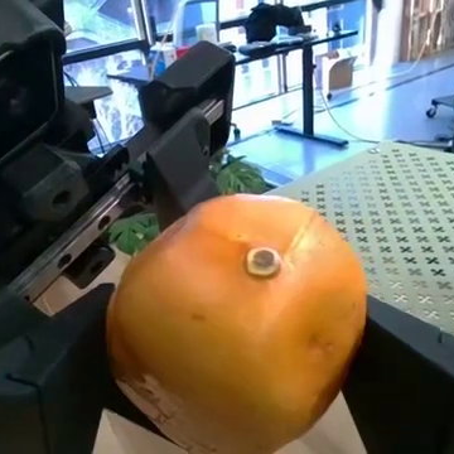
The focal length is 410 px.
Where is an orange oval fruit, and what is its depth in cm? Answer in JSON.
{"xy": [237, 307], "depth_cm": 7.2}
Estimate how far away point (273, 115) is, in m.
3.82
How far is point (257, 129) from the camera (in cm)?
365.9
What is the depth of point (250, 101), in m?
4.01
